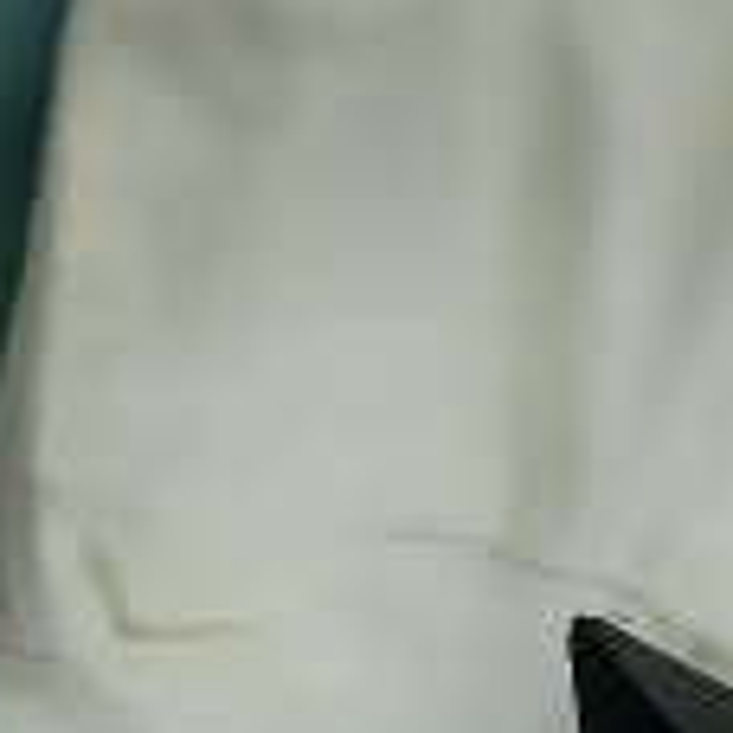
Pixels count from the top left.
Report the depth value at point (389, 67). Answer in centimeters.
19.9 centimeters
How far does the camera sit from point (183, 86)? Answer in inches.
7.0 inches
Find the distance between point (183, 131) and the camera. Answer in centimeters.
18.1 centimeters
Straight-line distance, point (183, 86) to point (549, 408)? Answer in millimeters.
111 millimeters
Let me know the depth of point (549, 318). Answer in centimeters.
25.5 centimeters
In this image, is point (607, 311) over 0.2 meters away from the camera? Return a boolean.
true
